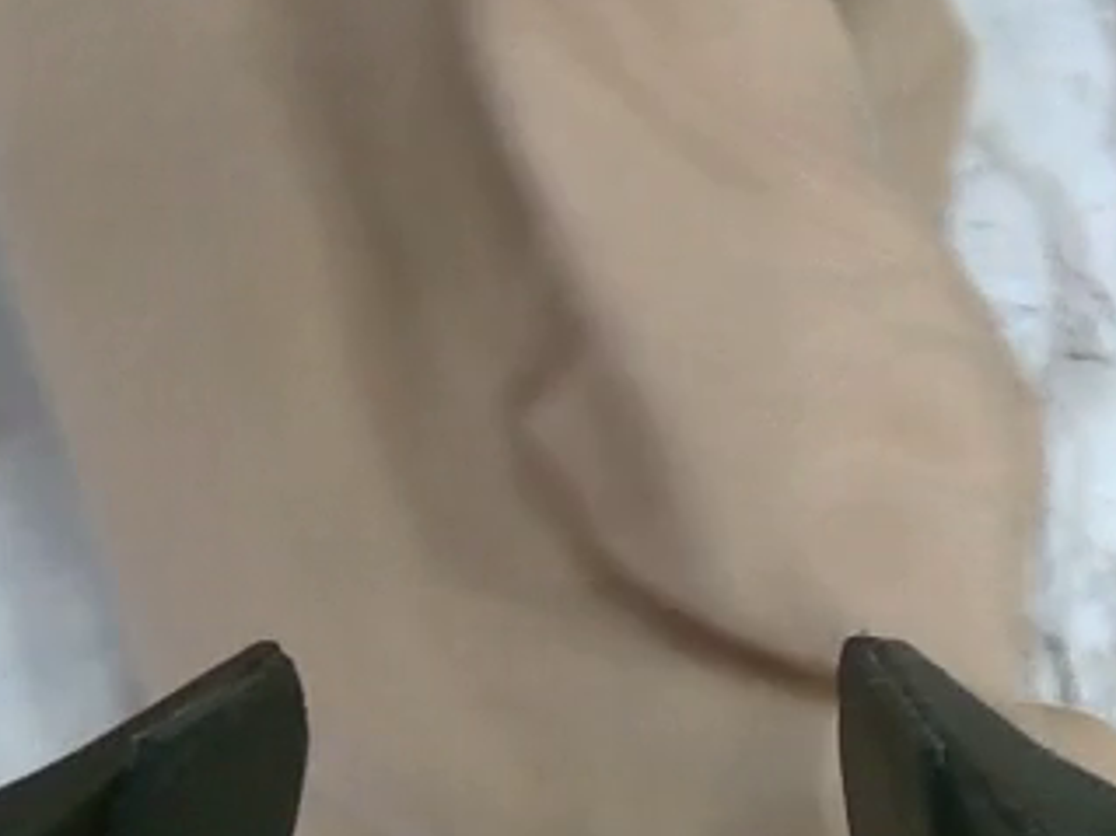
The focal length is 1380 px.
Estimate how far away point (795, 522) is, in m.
0.165
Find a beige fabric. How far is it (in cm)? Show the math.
Location: (470, 61)
Edges: (92, 505), (1039, 459)
Apparent size = sqrt((1039 - 92)^2 + (505 - 459)^2) = 948 px
Real size: about 12.8 cm
Depth = focal length * real size / apparent size = 1380 * 12.8 / 948 = 18.6 cm
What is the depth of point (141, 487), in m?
0.188
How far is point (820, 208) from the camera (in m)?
0.171
